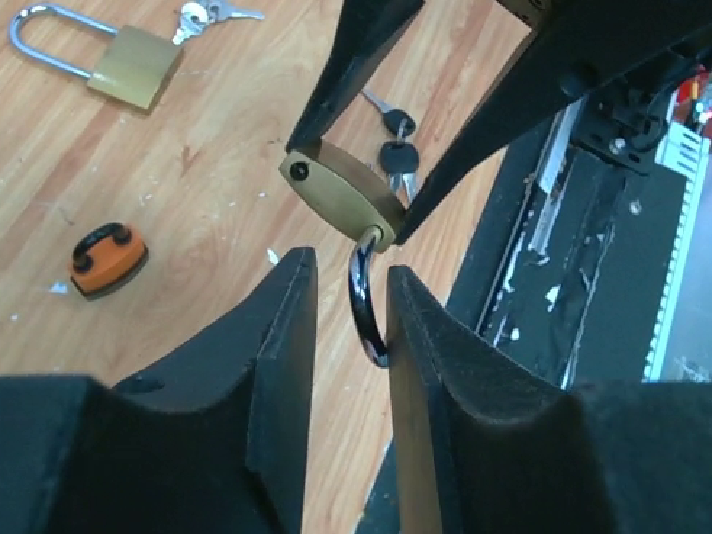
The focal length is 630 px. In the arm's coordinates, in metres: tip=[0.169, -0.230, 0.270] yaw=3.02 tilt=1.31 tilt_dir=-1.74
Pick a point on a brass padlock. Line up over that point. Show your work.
Brass padlock: at (340, 186)
Where the gripper would land: (269, 398)
Offset right in the picture ≈ 0.000 m
Offset up in the picture ≈ 0.026 m
Picture right, in the arm's axes = (cos(yaw), sin(yaw)) = (cos(3.02), sin(3.02)) = (-0.993, 0.121)
Picture up, in the arm's axes = (-sin(yaw), cos(yaw)) = (-0.121, -0.993)
Move = offset right × picture right + offset up × picture up = 0.000 × (-0.993, 0.121) + 0.026 × (-0.121, -0.993) = (-0.003, -0.026) m
Goal = tip + move = (0.169, -0.230) + (-0.003, -0.026) = (0.166, -0.256) m
Length of the move = √((-0.003)² + (-0.026)²) = 0.026 m
Already lined up (within 0.02 m)? 0.026 ≥ 0.02, so no
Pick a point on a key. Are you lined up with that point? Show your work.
Key: at (399, 124)
Where the gripper would land: (269, 398)
Offset right in the picture ≈ 0.081 m
Offset up in the picture ≈ 0.199 m
Picture right, in the arm's axes = (cos(yaw), sin(yaw)) = (cos(3.02), sin(3.02)) = (-0.993, 0.121)
Picture up, in the arm's axes = (-sin(yaw), cos(yaw)) = (-0.121, -0.993)
Move = offset right × picture right + offset up × picture up = 0.081 × (-0.993, 0.121) + 0.199 × (-0.121, -0.993) = (-0.105, -0.188) m
Goal = tip + move = (0.169, -0.230) + (-0.105, -0.188) = (0.064, -0.418) m
Length of the move = √((-0.105)² + (-0.188)²) = 0.215 m
Lined up (within 0.02 m)? 0.215 ≥ 0.02, so no
